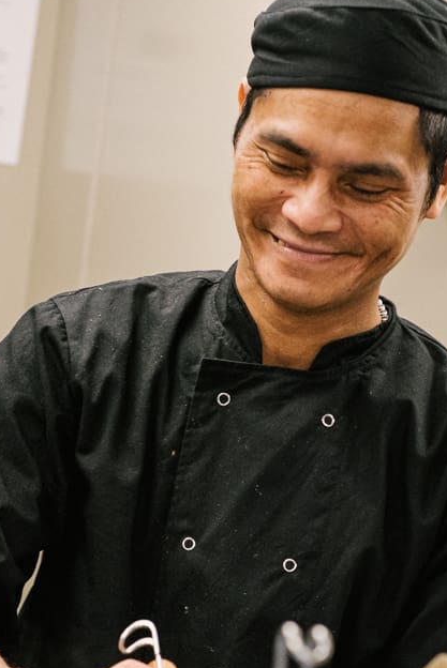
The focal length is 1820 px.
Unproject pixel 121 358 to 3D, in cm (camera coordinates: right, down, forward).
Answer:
(-10, 2, 187)

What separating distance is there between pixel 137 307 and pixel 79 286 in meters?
1.23

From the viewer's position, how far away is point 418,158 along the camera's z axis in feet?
5.70

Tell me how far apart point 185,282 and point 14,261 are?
155cm

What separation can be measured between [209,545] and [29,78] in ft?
5.90

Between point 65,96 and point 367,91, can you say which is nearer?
point 367,91

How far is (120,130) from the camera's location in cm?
300

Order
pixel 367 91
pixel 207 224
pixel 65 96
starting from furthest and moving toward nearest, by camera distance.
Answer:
pixel 65 96 > pixel 207 224 > pixel 367 91

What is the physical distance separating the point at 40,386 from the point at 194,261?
2.42ft

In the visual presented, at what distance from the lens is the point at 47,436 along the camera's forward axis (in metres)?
1.81

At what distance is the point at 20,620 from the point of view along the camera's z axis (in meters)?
1.89

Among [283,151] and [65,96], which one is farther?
[65,96]

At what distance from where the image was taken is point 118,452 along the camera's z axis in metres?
1.83

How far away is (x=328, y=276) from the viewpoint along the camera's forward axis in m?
1.74

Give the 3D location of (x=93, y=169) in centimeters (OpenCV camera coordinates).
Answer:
(-22, -28, 313)

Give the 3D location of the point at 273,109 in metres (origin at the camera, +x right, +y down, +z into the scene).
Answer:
(0.05, -0.21, 1.71)

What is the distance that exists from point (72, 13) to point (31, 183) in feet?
1.08

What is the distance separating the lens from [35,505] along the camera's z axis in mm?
1770

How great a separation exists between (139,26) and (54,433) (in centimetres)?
129

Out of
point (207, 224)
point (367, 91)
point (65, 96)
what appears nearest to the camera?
point (367, 91)

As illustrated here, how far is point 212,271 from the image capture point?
2118 millimetres

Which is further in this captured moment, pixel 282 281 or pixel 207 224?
pixel 207 224

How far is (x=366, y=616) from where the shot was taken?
71.1 inches
